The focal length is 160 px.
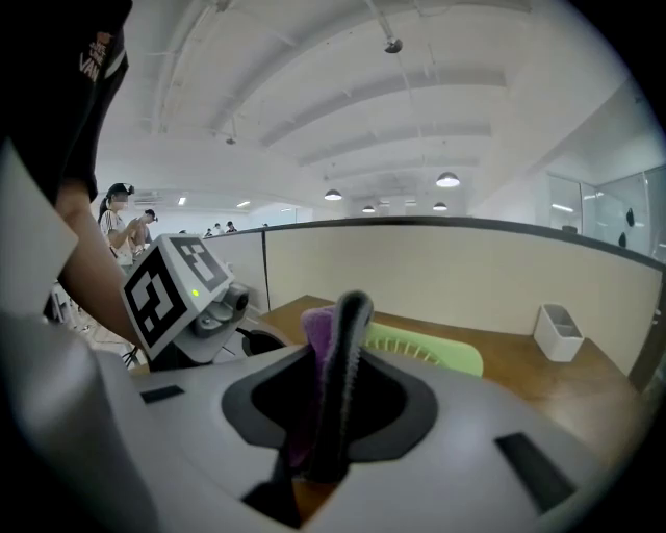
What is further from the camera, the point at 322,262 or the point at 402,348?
the point at 322,262

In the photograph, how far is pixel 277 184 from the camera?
446.0cm

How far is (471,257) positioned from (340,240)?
367 millimetres

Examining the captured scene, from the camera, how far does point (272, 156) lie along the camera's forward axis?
3.96 m

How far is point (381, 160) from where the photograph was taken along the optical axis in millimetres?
3879

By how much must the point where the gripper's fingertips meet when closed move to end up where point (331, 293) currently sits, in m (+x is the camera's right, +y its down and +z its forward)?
(-0.008, 0.038, 0.432)

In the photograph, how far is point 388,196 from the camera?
529.9 cm

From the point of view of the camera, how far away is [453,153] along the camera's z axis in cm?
285.3

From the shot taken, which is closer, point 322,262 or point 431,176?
point 322,262

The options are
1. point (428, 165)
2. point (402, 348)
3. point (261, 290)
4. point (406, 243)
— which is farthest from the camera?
point (428, 165)

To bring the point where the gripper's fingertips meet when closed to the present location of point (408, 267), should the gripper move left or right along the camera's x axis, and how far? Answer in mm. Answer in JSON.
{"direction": "right", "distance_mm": 200}

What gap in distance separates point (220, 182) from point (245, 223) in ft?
7.76

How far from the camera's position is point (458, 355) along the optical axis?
3.63 inches

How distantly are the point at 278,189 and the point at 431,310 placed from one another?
5347mm

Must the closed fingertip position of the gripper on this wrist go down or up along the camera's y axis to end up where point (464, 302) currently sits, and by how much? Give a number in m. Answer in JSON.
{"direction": "down", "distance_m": 0.036}

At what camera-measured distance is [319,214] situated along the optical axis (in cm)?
614.4

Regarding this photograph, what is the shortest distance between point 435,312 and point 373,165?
196.31 inches

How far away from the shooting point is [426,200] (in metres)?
4.66

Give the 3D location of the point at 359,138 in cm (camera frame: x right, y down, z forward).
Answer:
(60.0, -322.2, 326.2)

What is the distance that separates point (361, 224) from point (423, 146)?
14.171ft

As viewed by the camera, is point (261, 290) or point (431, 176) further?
point (431, 176)

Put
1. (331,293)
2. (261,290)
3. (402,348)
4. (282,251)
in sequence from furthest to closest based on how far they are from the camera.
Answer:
(261,290)
(282,251)
(331,293)
(402,348)

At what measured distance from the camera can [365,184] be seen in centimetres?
504.1

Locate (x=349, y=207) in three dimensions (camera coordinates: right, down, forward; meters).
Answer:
(0.560, -2.465, 6.225)

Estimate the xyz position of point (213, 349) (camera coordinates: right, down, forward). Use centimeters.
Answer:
(-8.9, 6.0, 8.9)

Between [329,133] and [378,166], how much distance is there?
1.75 m

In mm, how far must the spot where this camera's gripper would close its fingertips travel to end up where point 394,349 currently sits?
58
